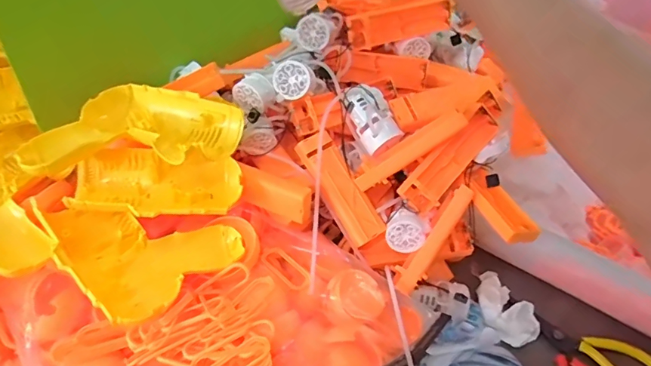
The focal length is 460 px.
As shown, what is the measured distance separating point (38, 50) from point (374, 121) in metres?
0.489

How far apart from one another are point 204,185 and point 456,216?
226 millimetres

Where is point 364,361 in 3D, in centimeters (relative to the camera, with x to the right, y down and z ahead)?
(2.9, 13.3, 34.4)

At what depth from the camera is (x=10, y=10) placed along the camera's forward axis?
0.605 meters

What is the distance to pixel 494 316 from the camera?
0.423 m

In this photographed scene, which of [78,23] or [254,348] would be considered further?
[78,23]

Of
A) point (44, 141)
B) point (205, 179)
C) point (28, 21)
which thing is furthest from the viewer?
point (28, 21)

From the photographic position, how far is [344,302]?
36.9 centimetres

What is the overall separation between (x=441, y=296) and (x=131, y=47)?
1.745 feet

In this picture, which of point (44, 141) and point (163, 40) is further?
point (163, 40)

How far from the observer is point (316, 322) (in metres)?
0.378

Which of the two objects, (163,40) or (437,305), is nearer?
(437,305)

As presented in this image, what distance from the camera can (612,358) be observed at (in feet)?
1.354

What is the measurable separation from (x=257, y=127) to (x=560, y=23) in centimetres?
26.2

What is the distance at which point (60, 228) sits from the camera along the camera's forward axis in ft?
1.205

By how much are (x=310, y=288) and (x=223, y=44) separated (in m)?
0.418

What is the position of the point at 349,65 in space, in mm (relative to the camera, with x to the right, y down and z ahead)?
(25, -121, 474)

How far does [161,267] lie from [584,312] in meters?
0.401

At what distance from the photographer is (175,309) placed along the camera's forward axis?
353 millimetres

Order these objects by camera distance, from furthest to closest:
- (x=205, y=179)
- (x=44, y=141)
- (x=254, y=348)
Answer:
(x=205, y=179), (x=44, y=141), (x=254, y=348)

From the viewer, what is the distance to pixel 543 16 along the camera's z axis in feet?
0.826

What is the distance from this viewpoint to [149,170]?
1.307ft

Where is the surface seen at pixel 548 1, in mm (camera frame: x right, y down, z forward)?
(123, -100, 251)
